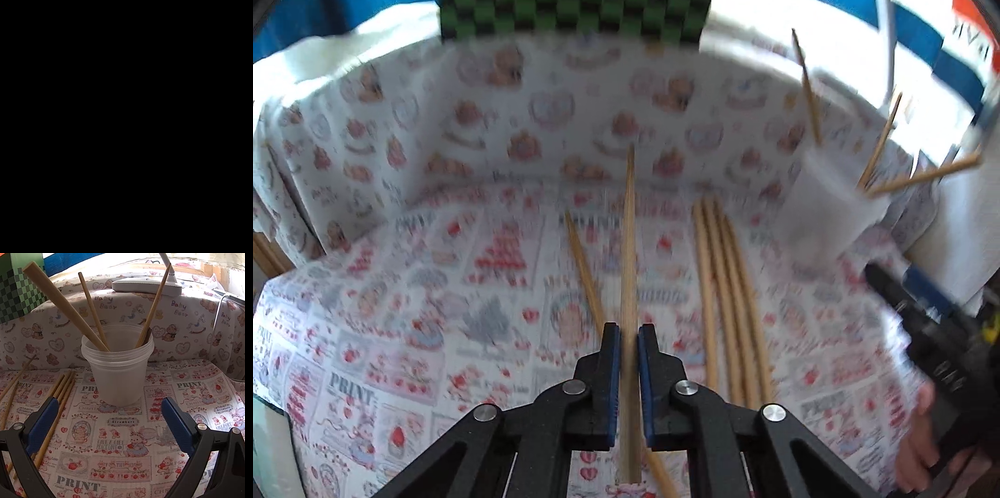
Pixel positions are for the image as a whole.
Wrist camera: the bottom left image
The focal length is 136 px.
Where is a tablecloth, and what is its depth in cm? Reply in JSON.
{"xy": [198, 398], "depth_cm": 19.0}
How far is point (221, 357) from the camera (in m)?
0.256
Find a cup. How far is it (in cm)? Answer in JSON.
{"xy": [119, 376], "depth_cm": 16.4}
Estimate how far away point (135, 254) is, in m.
0.237
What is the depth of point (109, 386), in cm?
18.0
